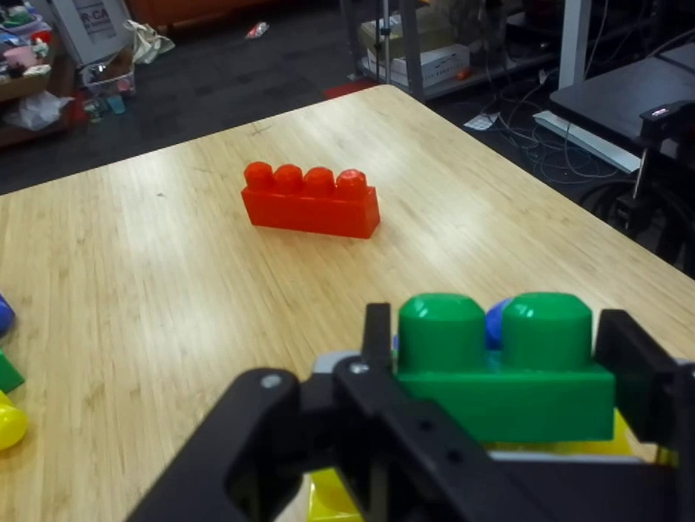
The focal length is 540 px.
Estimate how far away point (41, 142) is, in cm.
305.8
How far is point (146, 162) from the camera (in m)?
0.688
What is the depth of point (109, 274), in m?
0.510
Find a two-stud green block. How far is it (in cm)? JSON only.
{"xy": [526, 392], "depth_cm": 14.9}
